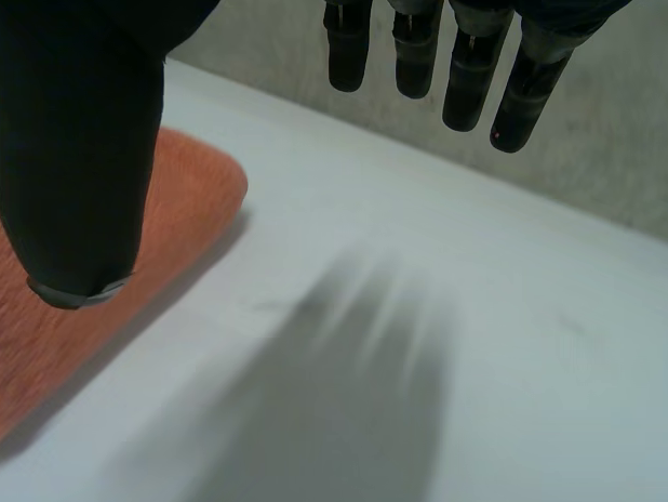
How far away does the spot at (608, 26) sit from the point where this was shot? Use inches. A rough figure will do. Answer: ~21 in.
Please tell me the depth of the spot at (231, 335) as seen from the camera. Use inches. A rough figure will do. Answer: ~8 in.
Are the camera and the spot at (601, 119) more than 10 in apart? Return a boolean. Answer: True
